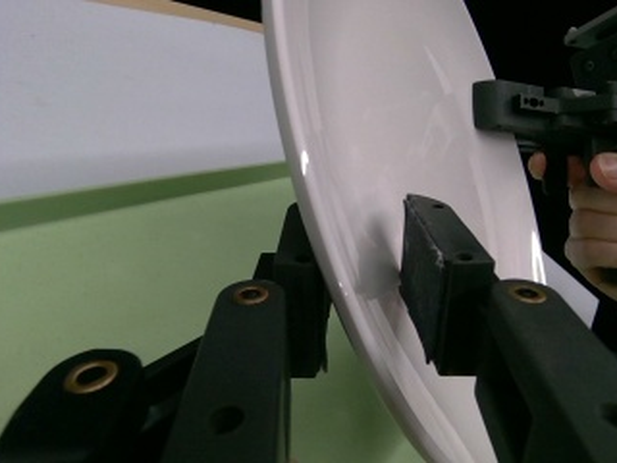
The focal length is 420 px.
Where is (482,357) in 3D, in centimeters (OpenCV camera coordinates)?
(3.3, 2.4, 7.6)

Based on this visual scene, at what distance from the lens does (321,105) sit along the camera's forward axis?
11.0cm

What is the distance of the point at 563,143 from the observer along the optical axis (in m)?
0.235

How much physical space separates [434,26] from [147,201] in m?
0.175

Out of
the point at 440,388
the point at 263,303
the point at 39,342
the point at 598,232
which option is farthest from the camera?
the point at 598,232

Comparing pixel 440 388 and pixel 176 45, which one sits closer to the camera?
pixel 440 388

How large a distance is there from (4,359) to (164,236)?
0.089 metres

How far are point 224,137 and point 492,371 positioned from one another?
0.292 metres

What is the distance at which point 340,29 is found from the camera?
136 millimetres

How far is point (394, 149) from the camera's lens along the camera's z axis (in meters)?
0.152

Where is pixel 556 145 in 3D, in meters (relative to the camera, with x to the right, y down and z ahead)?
(0.148, -0.051, 0.238)

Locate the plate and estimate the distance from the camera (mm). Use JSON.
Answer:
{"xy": [382, 124], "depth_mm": 150}

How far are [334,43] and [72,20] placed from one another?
0.998 feet

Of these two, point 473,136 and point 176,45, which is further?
point 176,45

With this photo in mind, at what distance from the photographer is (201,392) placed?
0.054 m

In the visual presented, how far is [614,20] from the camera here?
25.4 cm

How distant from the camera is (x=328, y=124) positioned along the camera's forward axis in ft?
0.370

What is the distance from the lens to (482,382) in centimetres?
7.4
